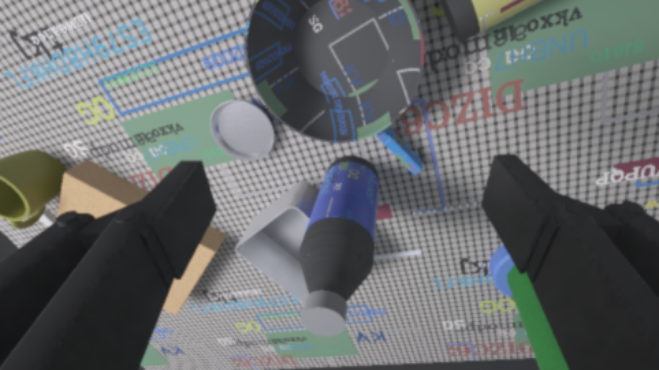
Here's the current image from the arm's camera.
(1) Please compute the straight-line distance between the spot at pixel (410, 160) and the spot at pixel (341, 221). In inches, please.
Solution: Approximately 4.2 in.
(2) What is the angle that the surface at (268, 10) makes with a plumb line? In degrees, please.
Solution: Approximately 24 degrees.
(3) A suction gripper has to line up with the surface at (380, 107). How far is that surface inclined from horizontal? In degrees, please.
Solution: Approximately 61 degrees.
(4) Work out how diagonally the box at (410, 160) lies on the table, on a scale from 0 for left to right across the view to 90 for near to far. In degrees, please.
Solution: Approximately 43 degrees.
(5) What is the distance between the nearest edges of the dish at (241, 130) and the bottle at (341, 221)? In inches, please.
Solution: Approximately 2.5 in.
